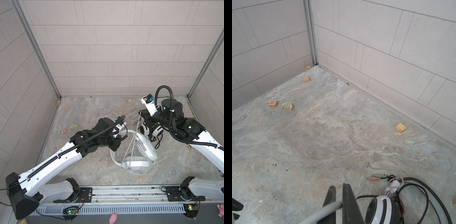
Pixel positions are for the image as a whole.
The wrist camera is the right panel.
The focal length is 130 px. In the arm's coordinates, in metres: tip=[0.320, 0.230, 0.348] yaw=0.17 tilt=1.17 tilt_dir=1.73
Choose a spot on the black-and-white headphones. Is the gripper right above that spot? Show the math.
Black-and-white headphones: pixel (381, 209)
Going straight down, the gripper lands at: (336, 223)
Gap right in the picture ≈ 0.106 m
Gap up in the picture ≈ 0.018 m
Picture right, in the arm's axes = (cos(yaw), sin(yaw)) = (cos(0.17), sin(0.17)) = (0.986, 0.169)
Picture up, in the arm's axes = (-sin(yaw), cos(yaw)) = (-0.169, 0.986)
Move = gap right × picture right + gap up × picture up = 0.106 × (0.986, 0.169) + 0.018 × (-0.169, 0.986) = (0.101, 0.036) m
New position = tip + move = (0.320, 0.230) + (0.101, 0.036) = (0.421, 0.266) m
Length of the move = √(0.101² + 0.036²) = 0.107 m
Lined up (within 0.02 m)? 0.107 ≥ 0.02, so no
